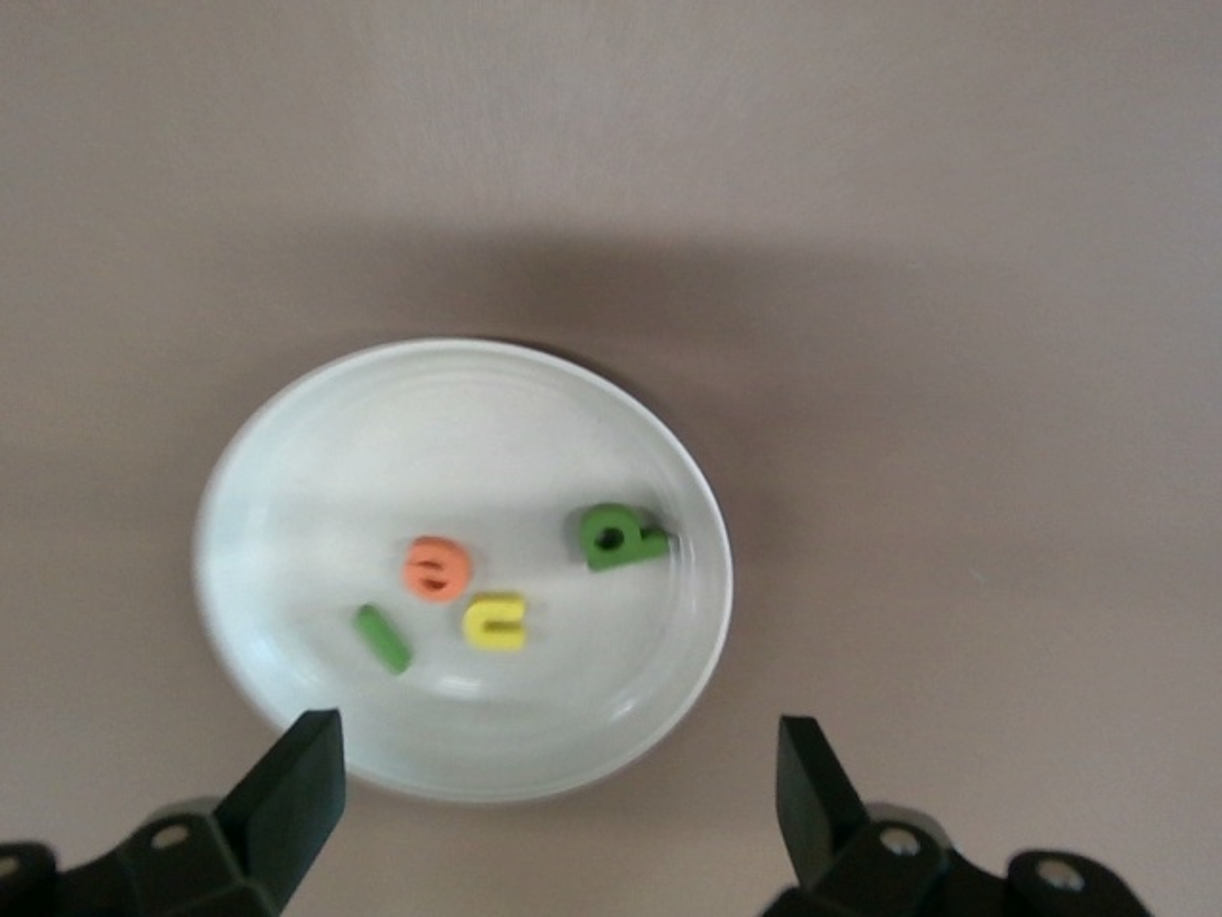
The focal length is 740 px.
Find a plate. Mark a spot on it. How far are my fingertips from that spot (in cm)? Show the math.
Where the fingertips would meet: pixel (567, 730), depth ≈ 16.4 cm
Plate: pixel (482, 444), depth ≈ 28.0 cm
Ahead = object depth - fingertip depth = 28.0 - 16.4 = 11.6 cm
Right of the fingertips ≈ -4.0 cm
Down from the fingertips ≈ -6.6 cm
Distance = sqrt(ahead^2 + right^2 + down^2) = sqrt(11.6^2 + (-4.0)^2 + (-6.6)^2) = 13.9 cm
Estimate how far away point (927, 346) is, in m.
0.27
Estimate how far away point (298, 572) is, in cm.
29.6
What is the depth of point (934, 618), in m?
0.31
